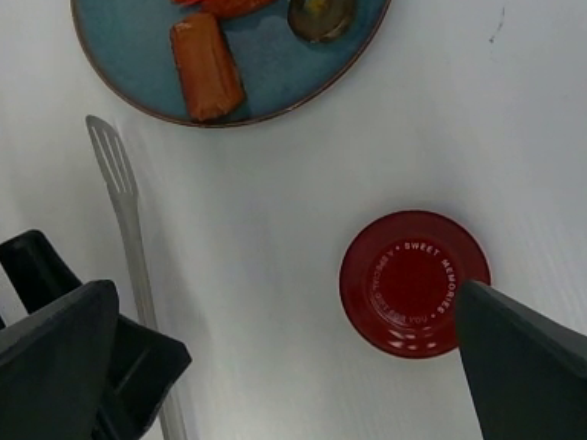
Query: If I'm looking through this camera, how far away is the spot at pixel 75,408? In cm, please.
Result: Approx. 12.4cm.
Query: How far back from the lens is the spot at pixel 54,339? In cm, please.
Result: Approx. 11.3cm.
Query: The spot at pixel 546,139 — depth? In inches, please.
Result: Approx. 13.7in.
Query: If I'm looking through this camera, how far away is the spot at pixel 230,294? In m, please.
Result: Approx. 0.374m.
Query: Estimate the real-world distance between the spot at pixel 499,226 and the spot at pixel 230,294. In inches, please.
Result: Approx. 6.6in.
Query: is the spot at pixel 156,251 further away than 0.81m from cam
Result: No.
